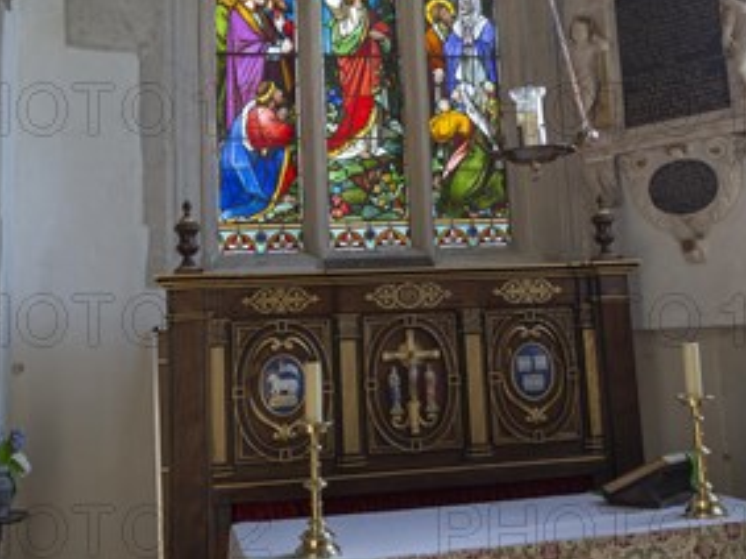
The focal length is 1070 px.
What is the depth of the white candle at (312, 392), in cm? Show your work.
Edge pixels: (313, 360), (314, 425)
True size ≈ 19.6 cm
Size in the image = √((314 - 313)² + (425 - 360)²) = 65 px
Depth = focal length × true size / size in the image = 1070 × 19.6 / 65 = 322.6 cm
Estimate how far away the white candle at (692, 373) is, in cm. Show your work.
Edge pixels: (691, 341), (694, 399)
True size ≈ 19.4 cm
Size in the image = √((694 - 691)² + (399 - 341)²) = 58 px
Depth = focal length × true size / size in the image = 1070 × 19.4 / 58 = 357.9 cm
